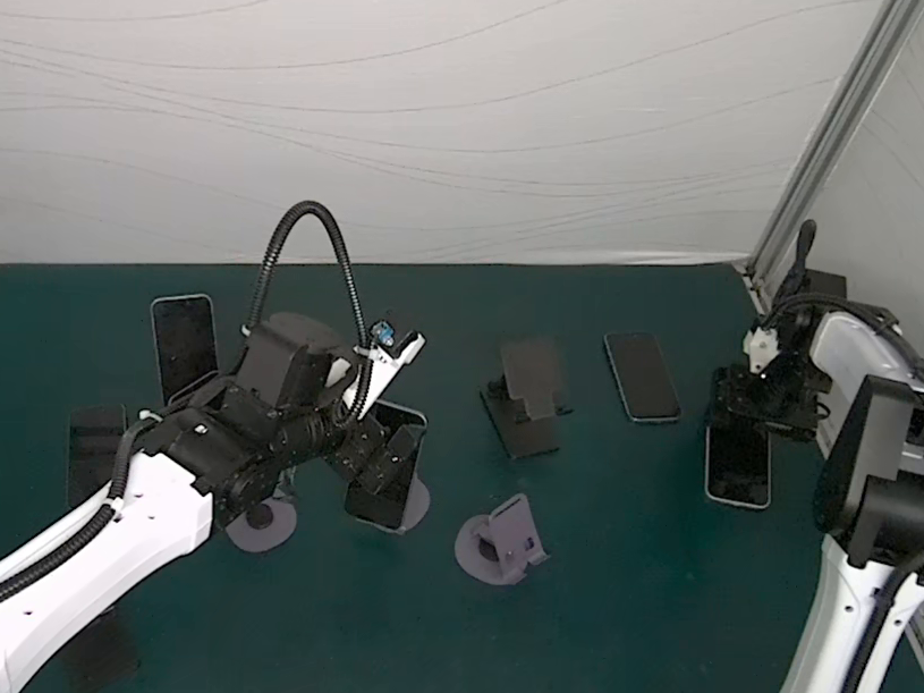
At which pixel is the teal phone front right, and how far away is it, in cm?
(643, 372), 111.9 cm
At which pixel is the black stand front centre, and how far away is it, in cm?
(108, 651), 87.3 cm
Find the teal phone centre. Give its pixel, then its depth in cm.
(370, 493), 73.2 cm
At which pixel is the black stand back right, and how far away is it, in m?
(524, 411), 0.995 m
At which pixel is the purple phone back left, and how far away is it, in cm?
(181, 322), 97.9 cm
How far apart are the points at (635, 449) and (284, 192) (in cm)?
58.3
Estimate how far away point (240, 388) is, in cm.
61.7
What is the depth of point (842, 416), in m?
0.64
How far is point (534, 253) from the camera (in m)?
1.22
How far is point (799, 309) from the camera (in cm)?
82.8
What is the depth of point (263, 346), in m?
0.60
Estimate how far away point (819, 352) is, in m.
0.79
